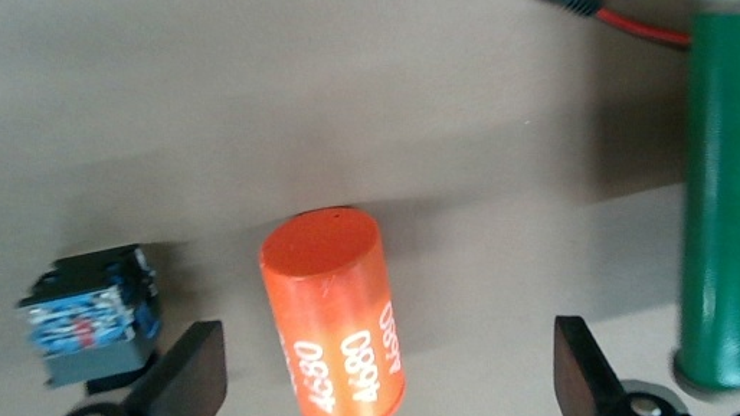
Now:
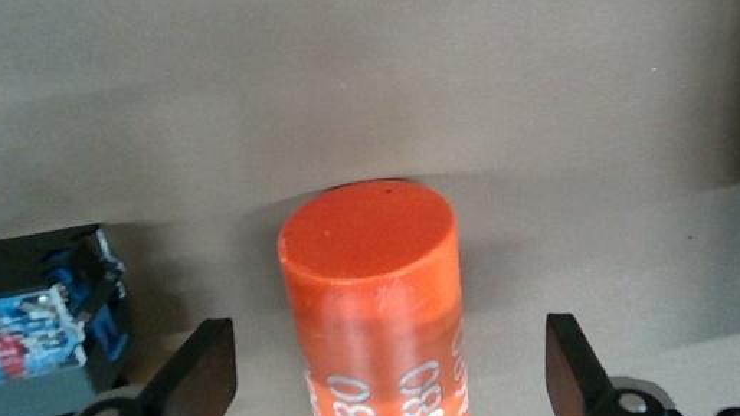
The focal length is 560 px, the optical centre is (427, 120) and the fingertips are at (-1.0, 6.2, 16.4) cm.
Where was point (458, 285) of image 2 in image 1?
[384, 278]
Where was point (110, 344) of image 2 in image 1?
[148, 327]
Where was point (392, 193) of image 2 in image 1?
[339, 217]
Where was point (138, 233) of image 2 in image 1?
[165, 250]
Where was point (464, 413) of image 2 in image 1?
[397, 371]
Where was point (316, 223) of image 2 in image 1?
[285, 240]
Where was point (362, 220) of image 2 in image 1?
[316, 237]
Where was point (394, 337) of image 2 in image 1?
[337, 315]
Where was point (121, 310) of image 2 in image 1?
[154, 304]
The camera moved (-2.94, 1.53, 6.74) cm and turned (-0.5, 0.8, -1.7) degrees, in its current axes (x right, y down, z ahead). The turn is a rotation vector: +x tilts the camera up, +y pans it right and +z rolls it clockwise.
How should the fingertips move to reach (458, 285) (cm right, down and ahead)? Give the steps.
Match in image 1: (384, 278)
Lens distortion: small
With the camera's turn undone = (384, 278) rotated by (0.5, -0.8, 1.7) degrees = (372, 271)
Parallax in x = 372 − 458 = -86 px
Pixels from centre = 372 − 427 = -55 px
Depth = (focal length × move right − pixels from centre × move ahead) ÷ parallax = (560 × (-2.94) − (-55) × 6.74) ÷ (-86) = (-1646.4 − (-370.7)) ÷ (-86) = -1275.7 ÷ (-86) = 14.8 cm
Right of the camera = (x − centre x) × depth ÷ focal length = (458 − 427) × 14.8 ÷ 560 = 0.8 cm
Down from the camera = (y − centre y) × depth ÷ focal length = (285 − 120) × 14.8 ÷ 560 = 4.4 cm
Offset = (right, down, depth) − fingertips = (0.8, 4.4, 14.8) − (-1.0, 6.2, 16.4) = (1.8, -1.8, -1.6) cm
If I closed now, would that point be between the fingertips? no
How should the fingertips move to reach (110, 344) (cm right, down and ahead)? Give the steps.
Match in image 1: (148, 327)
Lens distortion: small
With the camera's turn undone = (148, 327) rotated by (0.5, -0.8, 1.7) degrees = (133, 314)
Parallax in y = 314 − 344 = -30 px
Pixels from centre = 314 − 120 = 194 px
Depth = (focal length × move down − pixels from centre × move ahead) ÷ parallax = (560 × 1.53 − 194 × 6.74) ÷ (-30) = (856.8 − 1307.56) ÷ (-30) = -450.76 ÷ (-30) = 15.0 cm
Right of the camera ≈ -8.6 cm
Down from the camera ≈ 6.1 cm
Offset = (right, down, depth) − fingertips = (-8.6, 6.1, 15.0) − (-1.0, 6.2, 16.4) = (-7.6, -0.1, -1.4) cm
If I closed now, would that point be between the fingertips? no
